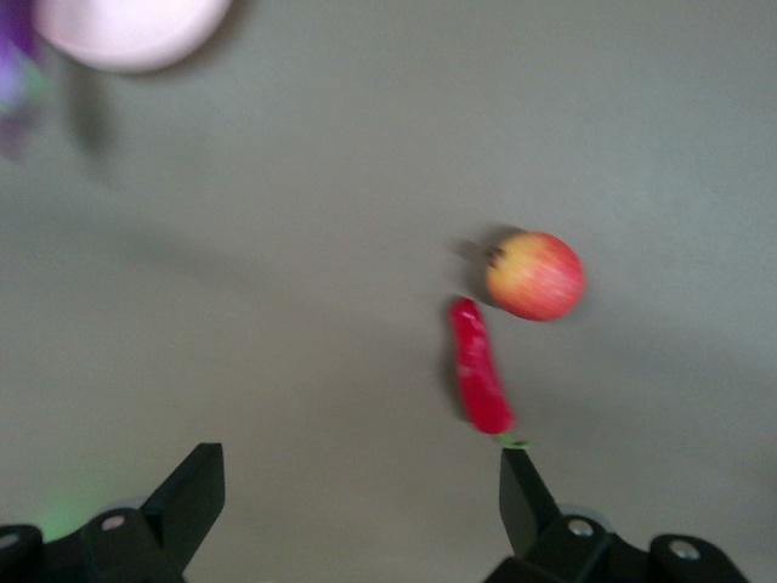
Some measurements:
The apple at column 536, row 276 is roughly 3.0 inches across.
The apple at column 536, row 276 has a depth from the camera of 14.6 inches.
The camera is separated from the pink plate at column 112, row 35 by 14.4 inches.
